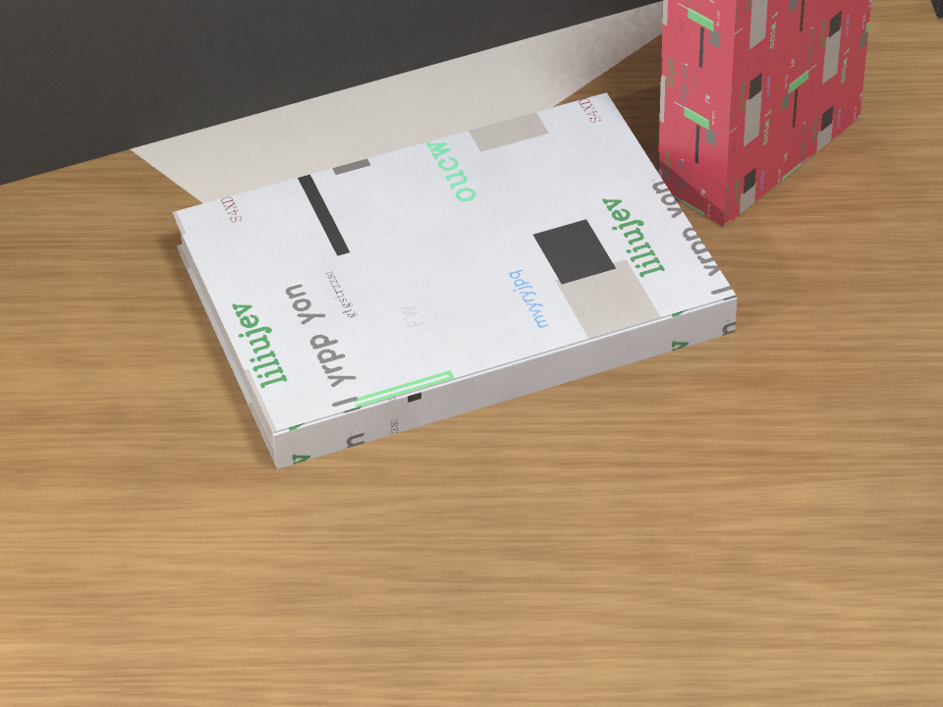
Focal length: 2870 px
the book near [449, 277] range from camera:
44.7 inches
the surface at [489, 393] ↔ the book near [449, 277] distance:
2.2 inches
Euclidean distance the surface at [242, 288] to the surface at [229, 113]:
4.8 inches
